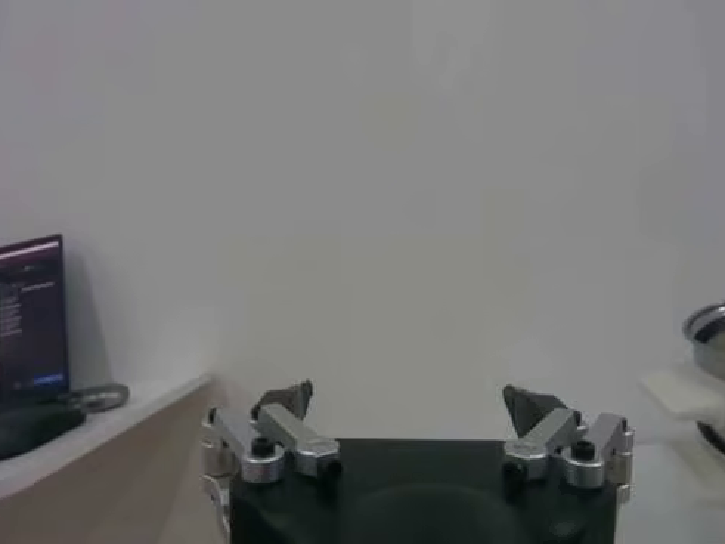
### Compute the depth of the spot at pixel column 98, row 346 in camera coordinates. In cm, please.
82.5 cm

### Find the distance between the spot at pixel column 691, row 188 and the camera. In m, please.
0.628 m

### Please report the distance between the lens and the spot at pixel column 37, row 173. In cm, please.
83.0 cm

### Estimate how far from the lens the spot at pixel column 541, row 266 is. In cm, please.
67.3 cm

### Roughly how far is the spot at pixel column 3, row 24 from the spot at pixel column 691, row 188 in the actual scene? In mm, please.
1079 mm

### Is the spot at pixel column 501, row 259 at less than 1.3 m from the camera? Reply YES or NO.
YES

